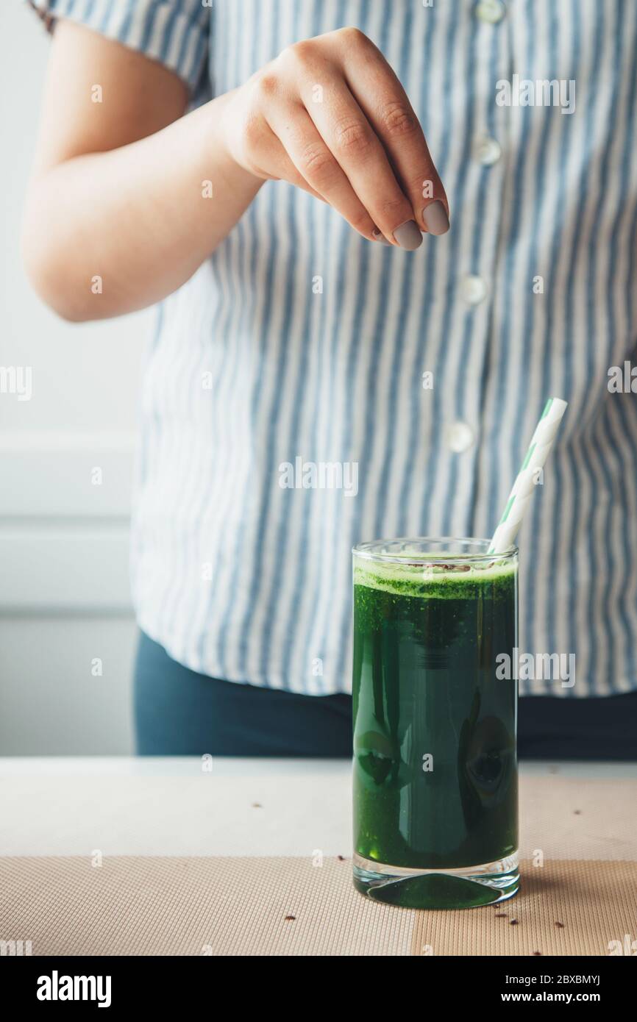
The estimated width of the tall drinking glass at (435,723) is 2.5in.
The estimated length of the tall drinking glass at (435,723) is 5.7in.
